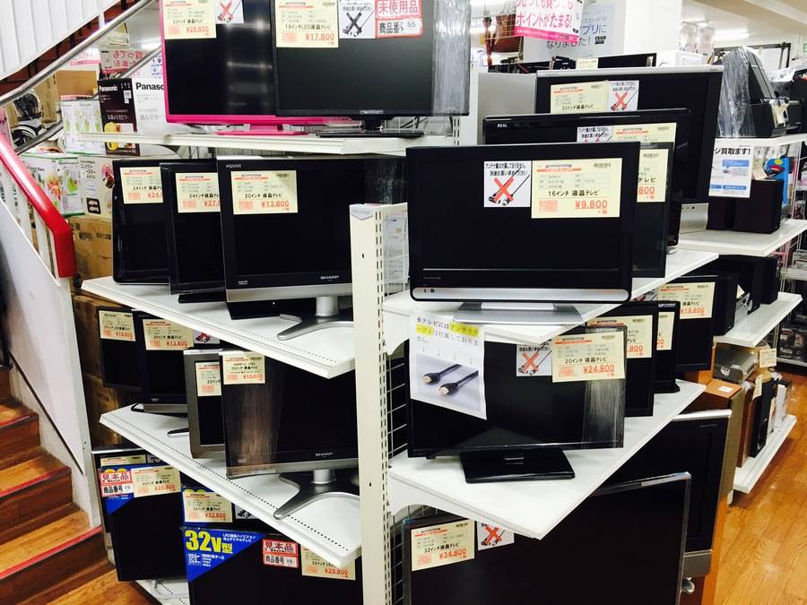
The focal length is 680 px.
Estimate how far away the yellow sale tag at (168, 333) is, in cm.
211.0
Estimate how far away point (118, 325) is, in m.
2.366
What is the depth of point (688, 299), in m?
1.798
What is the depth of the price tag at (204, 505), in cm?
208.5
